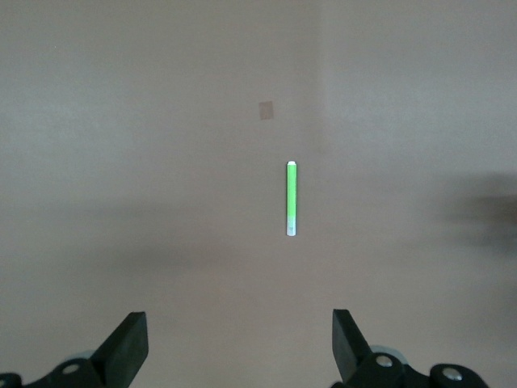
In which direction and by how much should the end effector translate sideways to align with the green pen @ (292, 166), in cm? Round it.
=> 6 right
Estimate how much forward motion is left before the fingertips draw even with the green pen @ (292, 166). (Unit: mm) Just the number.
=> 392
